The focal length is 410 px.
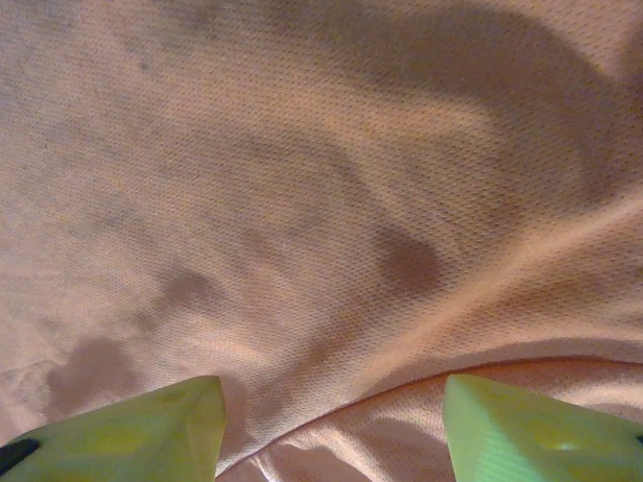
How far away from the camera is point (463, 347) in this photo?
4.64 inches

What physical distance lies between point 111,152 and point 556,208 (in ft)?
0.42

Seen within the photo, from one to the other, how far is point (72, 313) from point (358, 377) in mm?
123

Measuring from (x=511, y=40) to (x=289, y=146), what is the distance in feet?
0.19

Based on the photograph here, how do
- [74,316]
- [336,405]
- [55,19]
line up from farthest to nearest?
[74,316] > [336,405] > [55,19]

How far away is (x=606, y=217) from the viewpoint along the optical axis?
9.2cm

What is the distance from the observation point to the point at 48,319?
17.8 cm

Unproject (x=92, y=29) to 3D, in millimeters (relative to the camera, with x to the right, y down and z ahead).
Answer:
(-64, -59, 114)

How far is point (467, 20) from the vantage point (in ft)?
0.28

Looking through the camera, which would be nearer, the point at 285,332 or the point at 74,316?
the point at 285,332

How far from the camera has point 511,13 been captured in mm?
82

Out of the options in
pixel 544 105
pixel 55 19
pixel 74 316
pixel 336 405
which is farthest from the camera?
pixel 74 316

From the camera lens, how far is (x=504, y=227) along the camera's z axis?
0.10 metres

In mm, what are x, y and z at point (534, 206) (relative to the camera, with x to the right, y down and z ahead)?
(50, -8, 95)

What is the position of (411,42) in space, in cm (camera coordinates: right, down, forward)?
(2.0, -4.4, 9.0)

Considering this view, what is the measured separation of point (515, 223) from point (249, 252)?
0.08 meters

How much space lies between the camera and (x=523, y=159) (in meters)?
0.09

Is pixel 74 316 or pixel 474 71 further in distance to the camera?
pixel 74 316

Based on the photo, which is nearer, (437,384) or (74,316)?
(437,384)

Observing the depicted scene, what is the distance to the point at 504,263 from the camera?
0.340 feet

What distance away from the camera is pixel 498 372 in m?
0.12

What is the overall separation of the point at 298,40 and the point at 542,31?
0.05 meters
